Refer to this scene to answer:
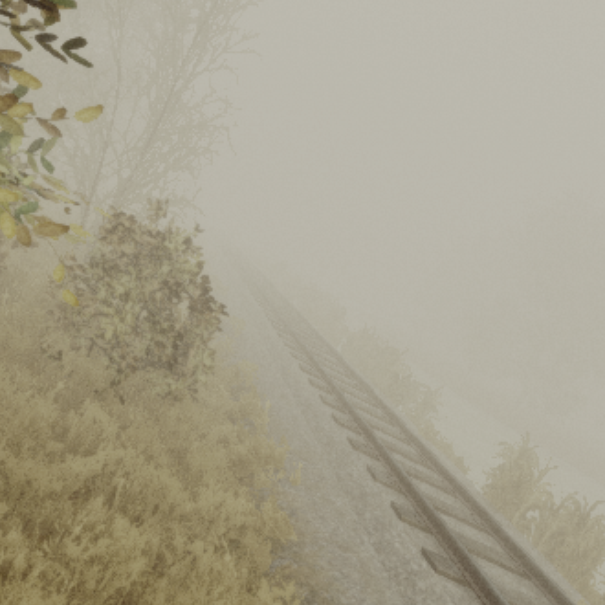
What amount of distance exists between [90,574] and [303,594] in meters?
1.99

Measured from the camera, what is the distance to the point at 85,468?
550 cm

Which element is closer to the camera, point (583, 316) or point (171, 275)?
point (171, 275)

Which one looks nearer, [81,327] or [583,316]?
[81,327]

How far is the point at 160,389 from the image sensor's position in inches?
310

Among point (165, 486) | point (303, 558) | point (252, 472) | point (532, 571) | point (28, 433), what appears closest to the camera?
point (28, 433)

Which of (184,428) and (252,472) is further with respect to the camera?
(252,472)

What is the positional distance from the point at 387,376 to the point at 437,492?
8.92 metres

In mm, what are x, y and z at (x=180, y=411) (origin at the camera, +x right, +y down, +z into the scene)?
(-1550, 1334, 7696)

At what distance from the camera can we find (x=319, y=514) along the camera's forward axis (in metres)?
6.95

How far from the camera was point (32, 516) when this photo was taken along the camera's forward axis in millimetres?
4927

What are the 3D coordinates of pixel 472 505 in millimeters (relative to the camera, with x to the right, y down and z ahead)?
(2646, 3087, 9731)

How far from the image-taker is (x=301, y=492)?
7.34 meters

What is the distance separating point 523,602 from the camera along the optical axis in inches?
283

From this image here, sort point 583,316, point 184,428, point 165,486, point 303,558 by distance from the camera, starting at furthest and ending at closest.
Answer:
point 583,316 → point 184,428 → point 303,558 → point 165,486

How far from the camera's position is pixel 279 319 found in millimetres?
18761

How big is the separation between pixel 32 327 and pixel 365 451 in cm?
529

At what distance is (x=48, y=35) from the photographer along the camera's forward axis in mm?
2285
